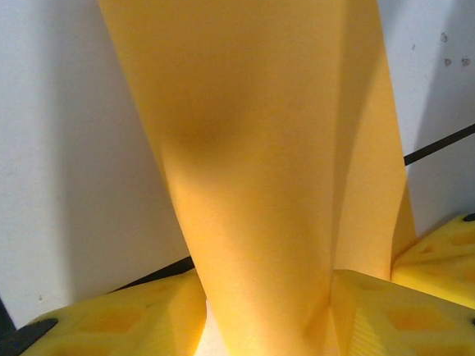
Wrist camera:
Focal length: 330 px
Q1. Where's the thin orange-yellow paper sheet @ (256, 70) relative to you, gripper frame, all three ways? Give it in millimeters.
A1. Left: 1 mm, then up: 57 mm, then forward: 17 mm

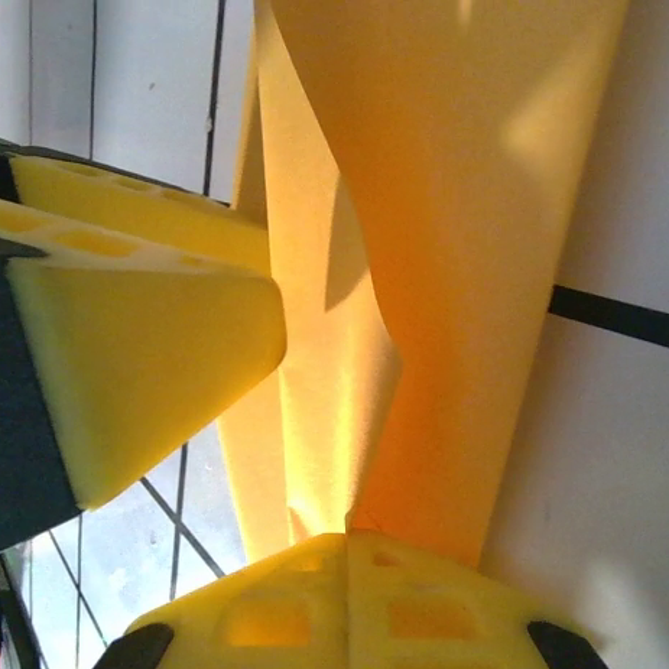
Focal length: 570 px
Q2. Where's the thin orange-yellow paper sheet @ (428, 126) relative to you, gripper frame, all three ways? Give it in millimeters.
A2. Right: 13 mm, then up: 64 mm, then forward: 30 mm

